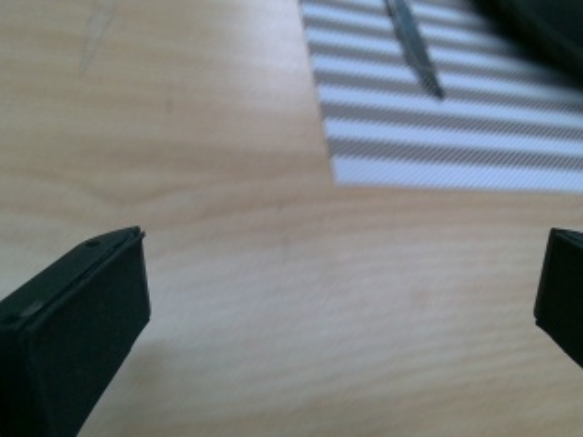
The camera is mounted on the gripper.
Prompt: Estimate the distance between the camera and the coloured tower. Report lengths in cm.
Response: not visible

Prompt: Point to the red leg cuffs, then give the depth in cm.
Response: red leg cuffs not found

